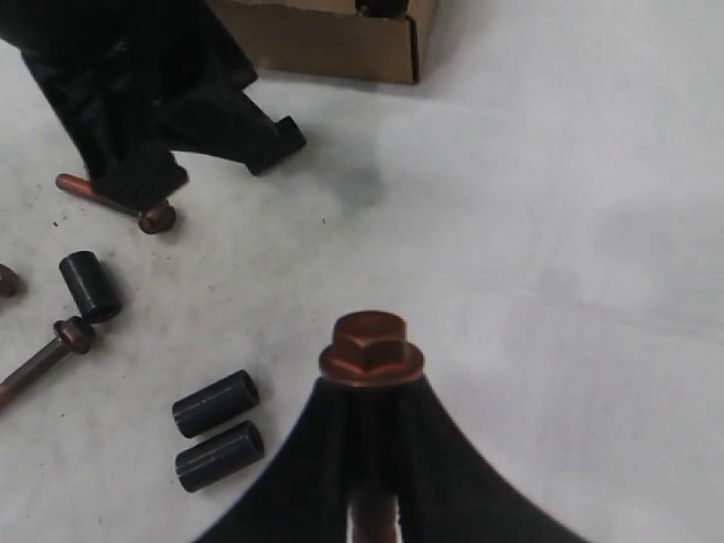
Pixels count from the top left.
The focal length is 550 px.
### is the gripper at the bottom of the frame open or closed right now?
It's closed on a copper-coloured bolt.

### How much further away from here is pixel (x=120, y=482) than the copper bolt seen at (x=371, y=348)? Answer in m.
0.154 metres

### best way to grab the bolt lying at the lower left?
grip across the shank, below the head

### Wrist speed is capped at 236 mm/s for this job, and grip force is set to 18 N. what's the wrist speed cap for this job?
The wrist speed is capped at 236 mm/s.

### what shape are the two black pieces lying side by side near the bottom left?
short hollow cylinders

